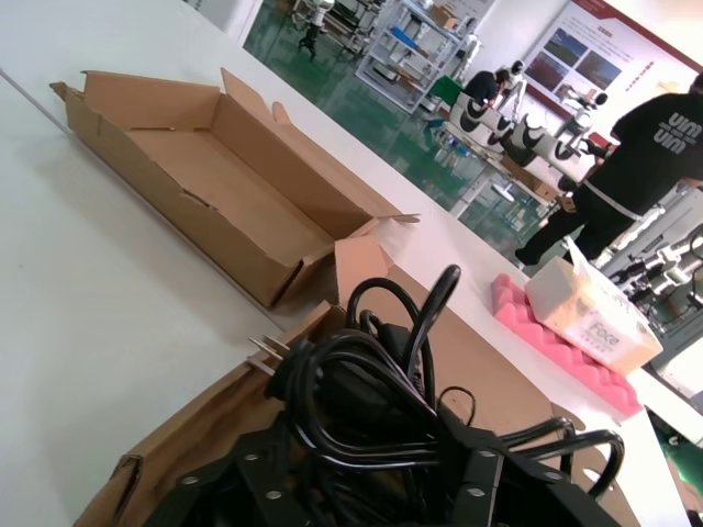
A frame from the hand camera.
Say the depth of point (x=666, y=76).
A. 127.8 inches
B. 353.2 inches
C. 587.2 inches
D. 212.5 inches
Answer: D. 212.5 inches
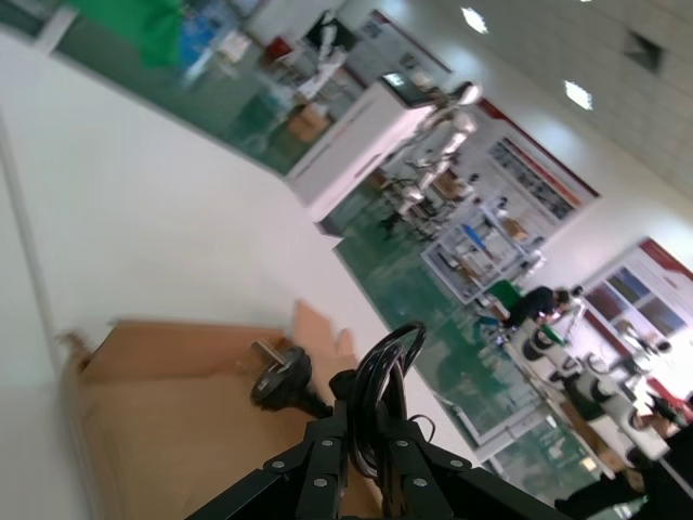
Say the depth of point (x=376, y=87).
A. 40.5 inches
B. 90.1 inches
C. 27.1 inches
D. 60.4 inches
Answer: B. 90.1 inches
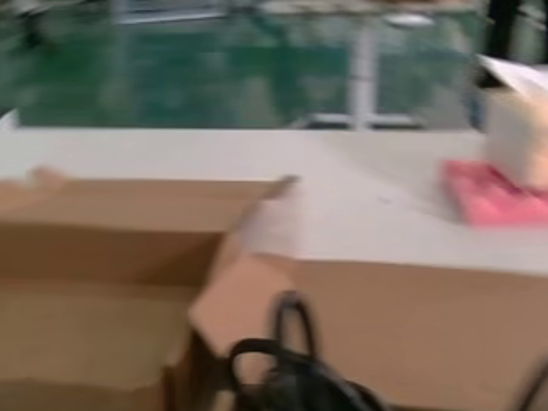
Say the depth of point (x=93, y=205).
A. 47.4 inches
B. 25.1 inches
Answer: B. 25.1 inches
